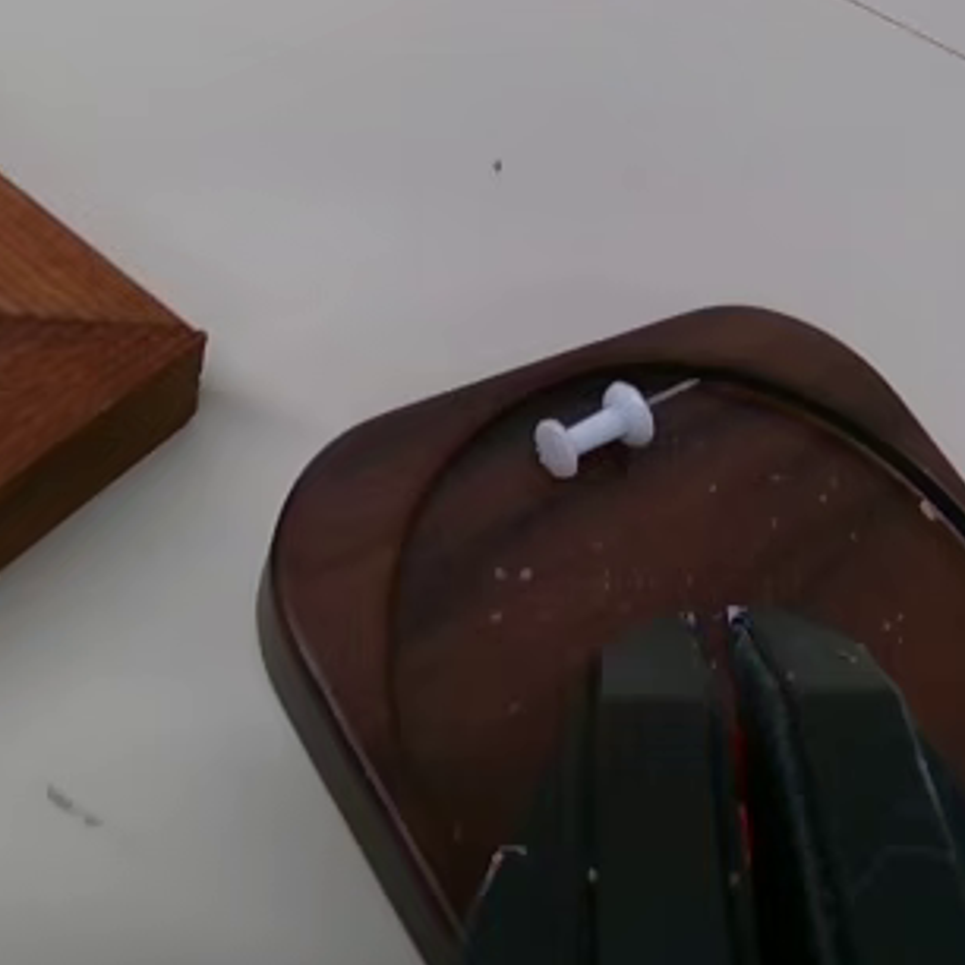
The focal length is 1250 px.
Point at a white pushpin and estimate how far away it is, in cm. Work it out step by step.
Position in the image: (594, 439)
Endpoints: (539, 459), (649, 404)
Size in the image = √((649 − 539)² + (459 − 404)²) = 123 px
Real size ≈ 1.5 cm
Depth = focal length × real size / size in the image = 1250 × 1.5 / 123 = 15.2 cm
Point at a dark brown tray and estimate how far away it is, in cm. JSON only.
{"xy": [950, 594], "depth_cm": 16.1}
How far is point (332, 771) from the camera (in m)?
0.125
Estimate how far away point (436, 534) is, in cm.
13.7
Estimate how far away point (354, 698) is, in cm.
12.3
